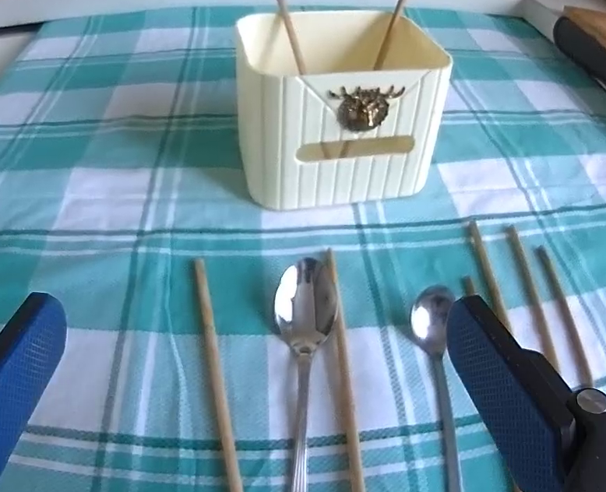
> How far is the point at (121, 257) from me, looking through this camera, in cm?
35.5 centimetres
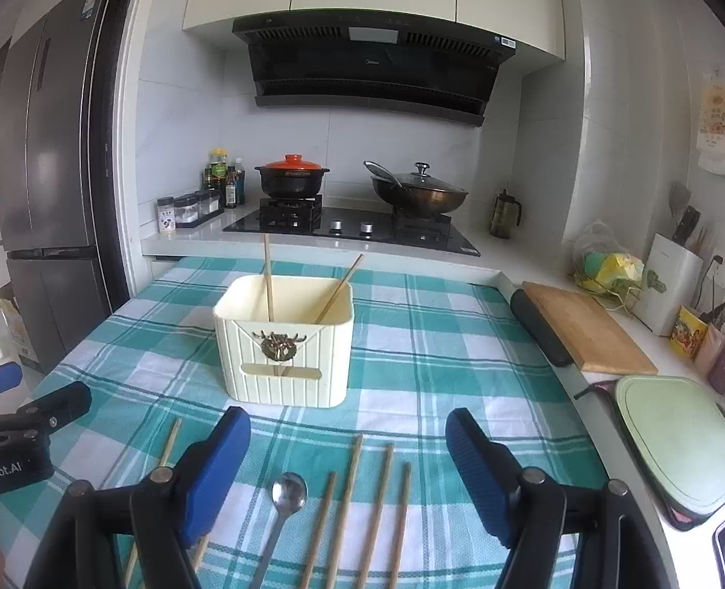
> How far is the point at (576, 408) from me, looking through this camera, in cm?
39.0 centimetres
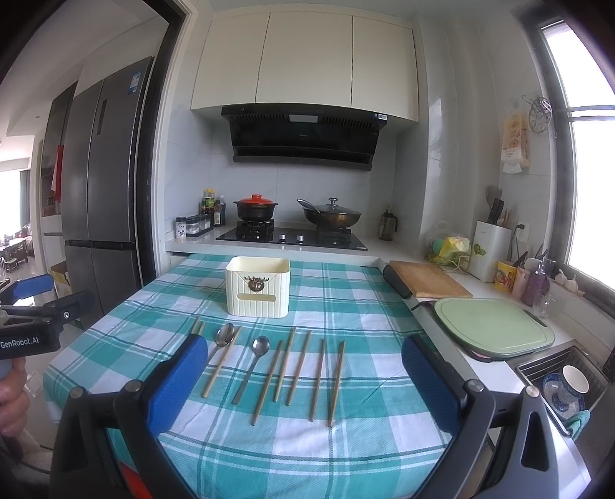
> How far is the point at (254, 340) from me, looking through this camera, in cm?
50.5 centimetres
